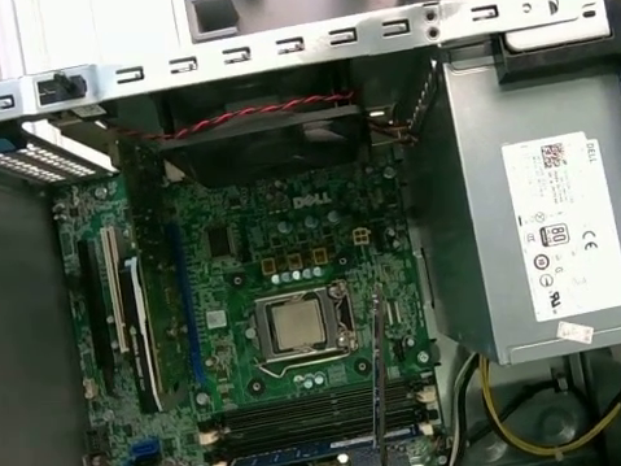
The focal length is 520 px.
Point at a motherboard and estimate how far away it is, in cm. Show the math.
Position in the image: (223, 313)
Endpoints: (77, 344), (422, 302)
Span in the image = √((422 - 77)² + (344 - 302)²) = 348 px
True span ≈ 24.3 cm
Distance = focal length · true span / span in the image = 520 · 24.3 / 348 = 36.3 cm
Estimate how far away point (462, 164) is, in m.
0.22
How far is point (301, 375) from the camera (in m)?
0.36
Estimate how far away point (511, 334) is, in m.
0.22
